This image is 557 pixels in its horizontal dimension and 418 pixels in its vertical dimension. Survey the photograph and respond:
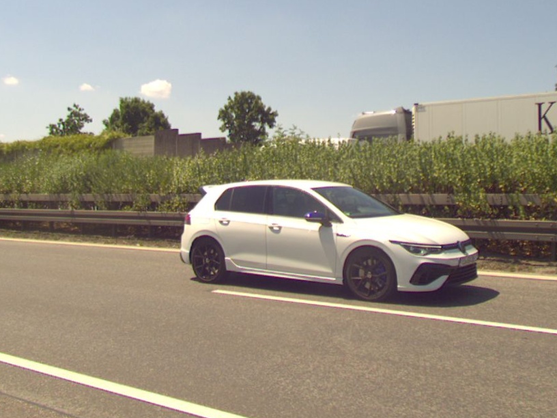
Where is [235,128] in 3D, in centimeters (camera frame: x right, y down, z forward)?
(-312, -564, 4864)

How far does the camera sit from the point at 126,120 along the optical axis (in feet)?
168

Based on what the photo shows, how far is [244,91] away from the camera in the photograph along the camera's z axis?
157ft

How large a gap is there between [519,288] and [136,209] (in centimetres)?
592

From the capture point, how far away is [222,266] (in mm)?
9489

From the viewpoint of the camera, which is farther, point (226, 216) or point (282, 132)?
point (282, 132)

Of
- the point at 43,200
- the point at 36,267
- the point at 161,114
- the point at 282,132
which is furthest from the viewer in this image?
the point at 161,114

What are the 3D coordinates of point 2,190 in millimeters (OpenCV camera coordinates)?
(-8288, -560, 20148)

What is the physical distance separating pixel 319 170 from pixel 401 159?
176 centimetres

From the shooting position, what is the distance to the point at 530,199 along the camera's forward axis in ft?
36.4

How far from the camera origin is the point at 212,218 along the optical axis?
32.0ft

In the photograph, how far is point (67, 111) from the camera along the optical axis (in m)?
61.8

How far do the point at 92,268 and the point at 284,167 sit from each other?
4.68 metres

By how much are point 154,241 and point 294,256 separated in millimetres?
2126

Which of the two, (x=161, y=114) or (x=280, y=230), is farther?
(x=161, y=114)

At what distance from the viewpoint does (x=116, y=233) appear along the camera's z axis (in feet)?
35.6

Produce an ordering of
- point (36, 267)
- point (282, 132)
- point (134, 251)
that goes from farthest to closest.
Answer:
point (282, 132), point (36, 267), point (134, 251)

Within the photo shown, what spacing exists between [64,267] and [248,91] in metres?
37.6

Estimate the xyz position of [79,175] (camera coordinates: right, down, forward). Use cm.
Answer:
(-529, -87, 1790)

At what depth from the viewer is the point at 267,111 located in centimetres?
4830

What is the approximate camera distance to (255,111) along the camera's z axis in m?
47.8

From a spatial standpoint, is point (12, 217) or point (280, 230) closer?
point (280, 230)

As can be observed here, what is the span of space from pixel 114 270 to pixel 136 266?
1.65ft
